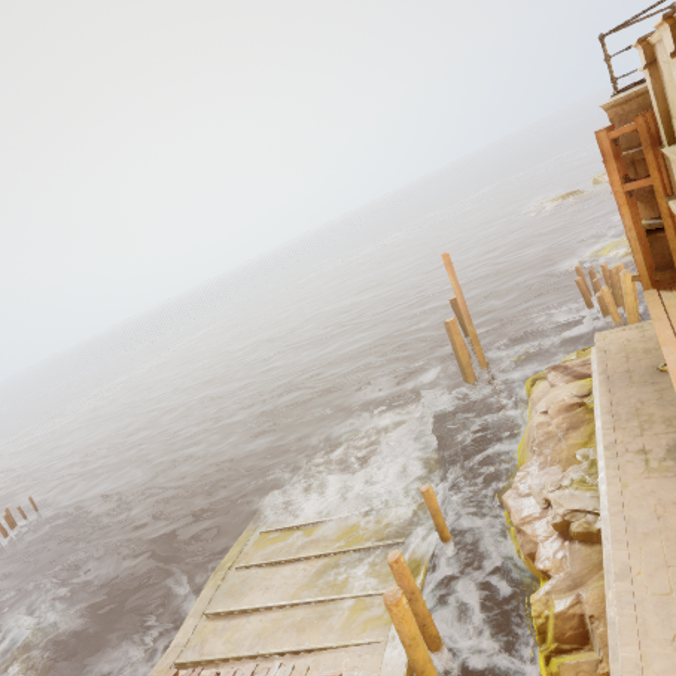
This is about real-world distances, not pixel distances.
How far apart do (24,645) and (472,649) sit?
15.8 m

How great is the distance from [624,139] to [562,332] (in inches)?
600

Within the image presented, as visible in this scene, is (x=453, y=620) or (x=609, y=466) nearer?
(x=609, y=466)

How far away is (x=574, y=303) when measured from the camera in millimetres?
24761

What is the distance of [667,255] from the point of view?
8.49 metres

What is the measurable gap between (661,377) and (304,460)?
1543cm

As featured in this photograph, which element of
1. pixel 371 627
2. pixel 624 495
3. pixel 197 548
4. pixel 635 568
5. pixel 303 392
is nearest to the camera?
pixel 635 568

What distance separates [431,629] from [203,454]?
2162 cm

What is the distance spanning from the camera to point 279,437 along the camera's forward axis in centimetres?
2561

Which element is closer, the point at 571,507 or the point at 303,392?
the point at 571,507

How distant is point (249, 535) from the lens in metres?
16.1

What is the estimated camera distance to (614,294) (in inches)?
766

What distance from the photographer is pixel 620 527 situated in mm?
6488

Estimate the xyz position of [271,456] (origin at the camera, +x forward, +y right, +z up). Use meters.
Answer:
(23.68, -3.33, -5.96)

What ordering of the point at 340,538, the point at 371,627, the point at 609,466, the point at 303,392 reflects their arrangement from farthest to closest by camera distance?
the point at 303,392
the point at 340,538
the point at 371,627
the point at 609,466

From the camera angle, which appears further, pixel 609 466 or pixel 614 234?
pixel 614 234

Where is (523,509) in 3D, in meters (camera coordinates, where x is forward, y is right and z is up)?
(9.97, 3.88, -3.63)

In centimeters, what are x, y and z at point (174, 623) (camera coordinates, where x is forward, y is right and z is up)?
(1481, -516, -902)

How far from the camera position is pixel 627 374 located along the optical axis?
978cm

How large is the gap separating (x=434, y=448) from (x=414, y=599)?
28.6 ft

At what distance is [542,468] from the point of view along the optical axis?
1063 cm

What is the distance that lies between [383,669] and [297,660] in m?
2.22

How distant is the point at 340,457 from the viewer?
61.8 feet
